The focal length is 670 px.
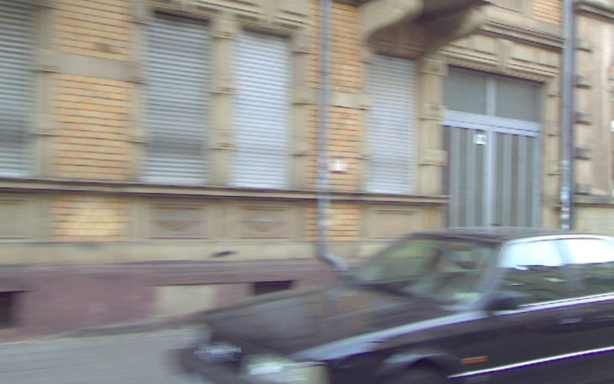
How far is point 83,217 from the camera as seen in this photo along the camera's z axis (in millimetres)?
7607

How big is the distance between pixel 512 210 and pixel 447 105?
2.91m

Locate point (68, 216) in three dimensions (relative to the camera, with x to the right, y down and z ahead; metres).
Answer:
(-2.66, 0.27, 7.53)

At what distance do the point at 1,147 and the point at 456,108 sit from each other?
6952mm

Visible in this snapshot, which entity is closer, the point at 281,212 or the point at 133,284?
the point at 133,284

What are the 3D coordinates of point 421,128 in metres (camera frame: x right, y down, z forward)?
(1.75, -0.94, 10.42)

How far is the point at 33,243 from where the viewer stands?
23.8ft

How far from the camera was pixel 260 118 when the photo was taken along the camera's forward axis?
9111 millimetres

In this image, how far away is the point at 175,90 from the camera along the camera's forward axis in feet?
27.8

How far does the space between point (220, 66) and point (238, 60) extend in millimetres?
472

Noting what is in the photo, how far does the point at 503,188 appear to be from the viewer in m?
11.8

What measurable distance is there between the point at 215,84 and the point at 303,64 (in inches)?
54.9

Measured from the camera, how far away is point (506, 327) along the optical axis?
4.35 meters

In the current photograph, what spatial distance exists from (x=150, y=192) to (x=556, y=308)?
4968mm

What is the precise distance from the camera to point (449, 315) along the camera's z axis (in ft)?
13.8

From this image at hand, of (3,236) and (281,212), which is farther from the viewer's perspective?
(281,212)

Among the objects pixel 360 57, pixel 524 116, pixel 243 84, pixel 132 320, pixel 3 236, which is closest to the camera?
pixel 3 236

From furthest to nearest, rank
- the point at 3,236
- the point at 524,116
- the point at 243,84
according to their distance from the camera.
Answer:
the point at 524,116 → the point at 243,84 → the point at 3,236

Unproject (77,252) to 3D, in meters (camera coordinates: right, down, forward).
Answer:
(-2.57, 0.64, 7.52)

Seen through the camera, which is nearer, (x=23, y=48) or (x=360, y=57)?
(x=23, y=48)

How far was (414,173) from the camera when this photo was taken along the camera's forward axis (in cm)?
1043

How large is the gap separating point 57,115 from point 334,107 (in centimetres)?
377

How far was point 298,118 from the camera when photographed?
361 inches
